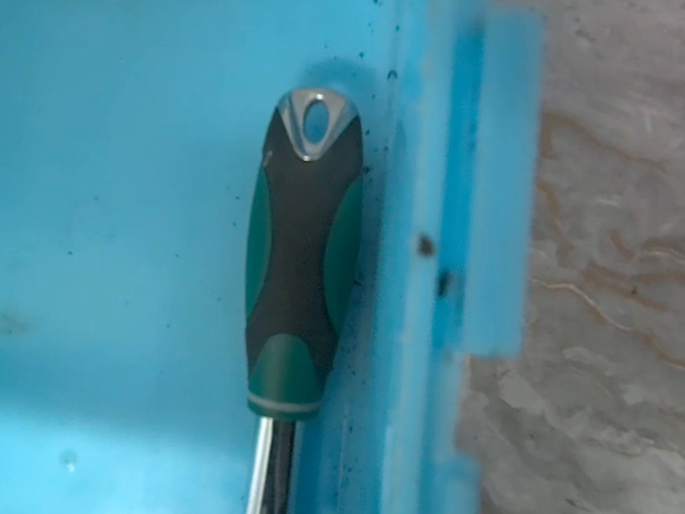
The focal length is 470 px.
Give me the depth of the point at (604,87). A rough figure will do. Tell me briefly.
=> The z-distance from the camera to the point at (604,87) is 0.12 m.
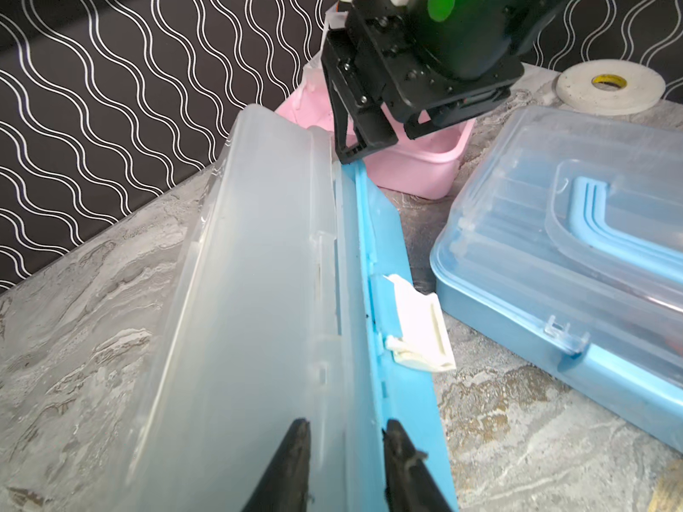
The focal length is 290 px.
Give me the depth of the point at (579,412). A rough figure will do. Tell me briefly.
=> The z-distance from the camera to the point at (579,412) is 0.22 m.
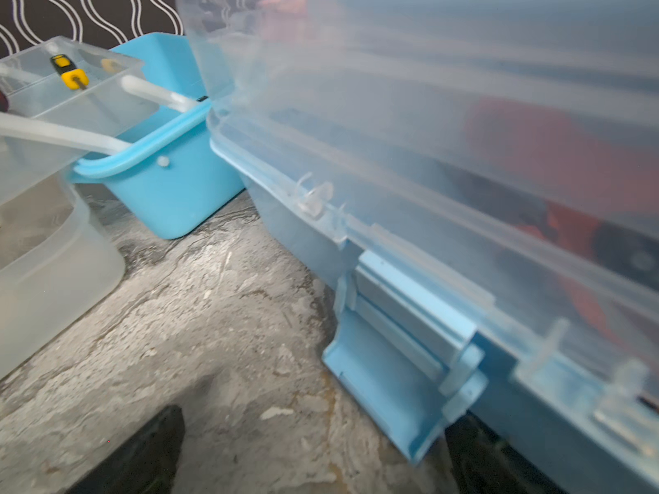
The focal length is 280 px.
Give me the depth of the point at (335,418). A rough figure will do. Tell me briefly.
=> The z-distance from the camera to the point at (335,418) is 0.12 m.
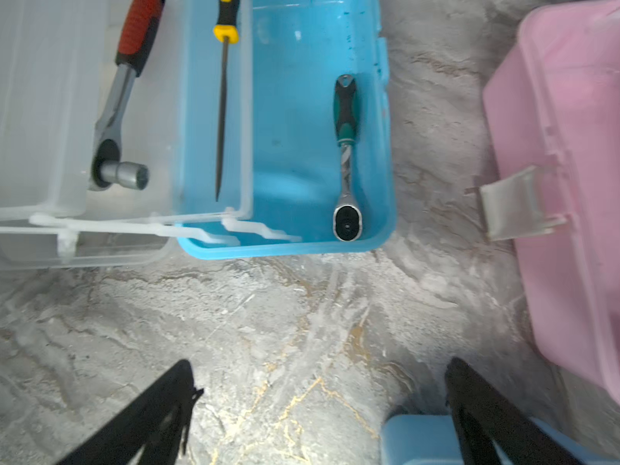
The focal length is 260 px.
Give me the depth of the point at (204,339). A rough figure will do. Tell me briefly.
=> The z-distance from the camera to the point at (204,339) is 0.25 m.
